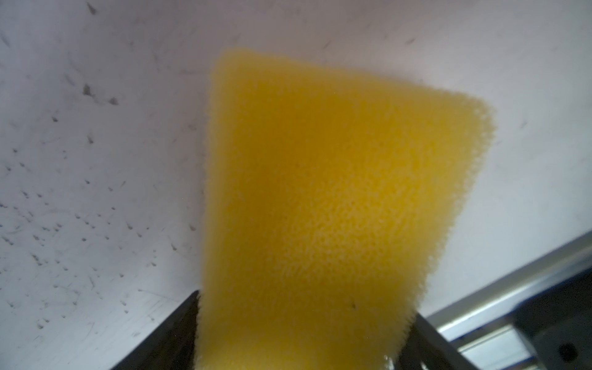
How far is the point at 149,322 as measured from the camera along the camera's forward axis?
0.352 ft

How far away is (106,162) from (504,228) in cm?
16.2

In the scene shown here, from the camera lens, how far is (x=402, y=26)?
2.60 inches

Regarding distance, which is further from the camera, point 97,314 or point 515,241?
point 97,314

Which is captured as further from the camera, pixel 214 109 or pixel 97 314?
pixel 97 314

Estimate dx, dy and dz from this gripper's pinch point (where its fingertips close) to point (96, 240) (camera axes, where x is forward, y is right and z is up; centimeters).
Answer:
(0.1, -9.0, 2.5)

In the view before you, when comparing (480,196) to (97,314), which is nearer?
(480,196)

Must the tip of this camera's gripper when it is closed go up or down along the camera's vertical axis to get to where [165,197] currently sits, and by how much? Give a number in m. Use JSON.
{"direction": "up", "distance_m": 0.044}

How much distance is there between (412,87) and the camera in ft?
0.23

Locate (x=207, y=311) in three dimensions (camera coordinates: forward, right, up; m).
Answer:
(0.078, -0.033, -0.046)

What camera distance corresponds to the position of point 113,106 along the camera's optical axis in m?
0.08

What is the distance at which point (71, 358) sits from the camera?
0.12m

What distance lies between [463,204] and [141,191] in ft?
0.43

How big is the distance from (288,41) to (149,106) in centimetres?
5.6

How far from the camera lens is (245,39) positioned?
0.229 ft

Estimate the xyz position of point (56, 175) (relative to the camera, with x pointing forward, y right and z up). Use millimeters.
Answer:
(87, -101, 3)

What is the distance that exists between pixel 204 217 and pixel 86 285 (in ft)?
0.24

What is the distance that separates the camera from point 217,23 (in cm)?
6.9

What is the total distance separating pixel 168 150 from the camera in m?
0.08

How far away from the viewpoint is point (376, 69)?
0.07m

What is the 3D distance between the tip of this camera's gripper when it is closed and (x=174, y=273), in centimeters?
5.7

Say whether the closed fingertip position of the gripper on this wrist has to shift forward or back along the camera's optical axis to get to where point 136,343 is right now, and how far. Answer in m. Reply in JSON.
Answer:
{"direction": "forward", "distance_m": 0.018}

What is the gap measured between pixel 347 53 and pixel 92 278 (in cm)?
14.7

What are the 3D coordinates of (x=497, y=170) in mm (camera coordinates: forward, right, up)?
(77, 74, 4)

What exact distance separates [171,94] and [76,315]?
0.12 m
